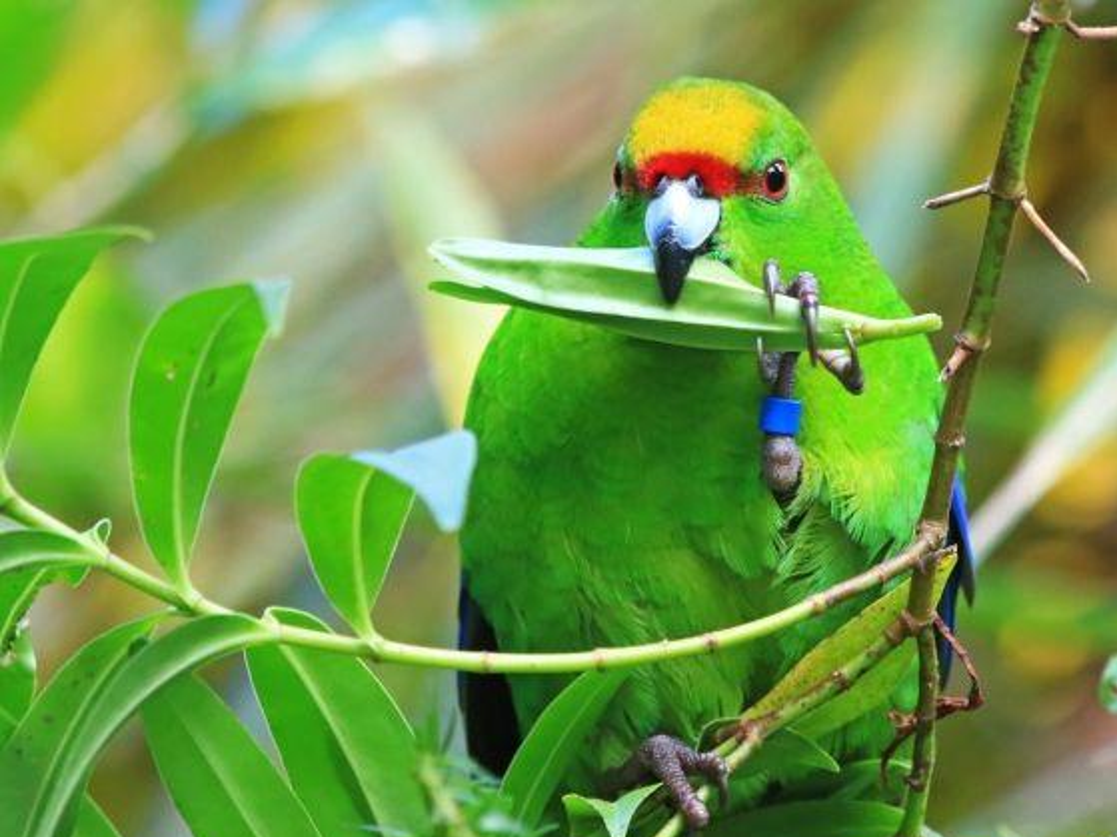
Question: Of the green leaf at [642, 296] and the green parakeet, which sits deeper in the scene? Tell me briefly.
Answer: Farther: the green parakeet

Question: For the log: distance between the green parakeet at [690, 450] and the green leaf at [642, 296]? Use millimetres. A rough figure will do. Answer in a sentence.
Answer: The distance is about 96 mm.

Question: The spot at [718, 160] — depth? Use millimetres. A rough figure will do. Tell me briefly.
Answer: 496 mm or so.

